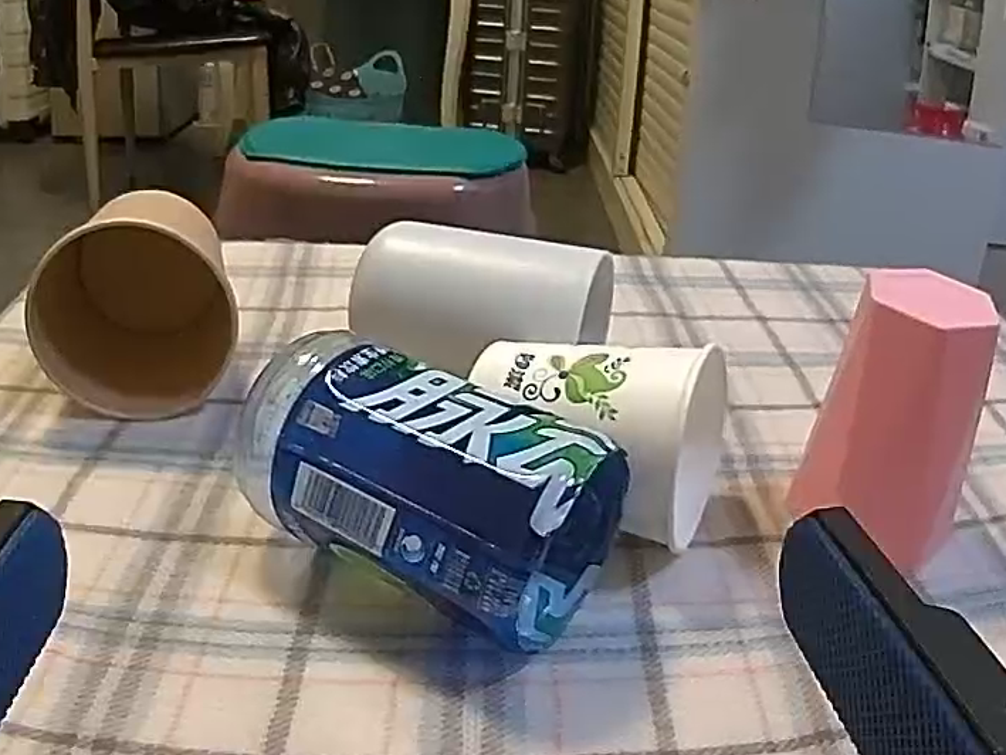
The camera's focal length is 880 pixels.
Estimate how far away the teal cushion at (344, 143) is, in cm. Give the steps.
Real size ≈ 30.8 cm
Edges: (245, 136), (523, 158)
Apparent size = sqrt((523 - 245)^2 + (158 - 136)^2) = 279 px
Distance = focal length * real size / apparent size = 880 * 30.8 / 279 = 97.1 cm
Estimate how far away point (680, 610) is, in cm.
25.5
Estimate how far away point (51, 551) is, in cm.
10.2
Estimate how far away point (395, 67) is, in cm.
223.2
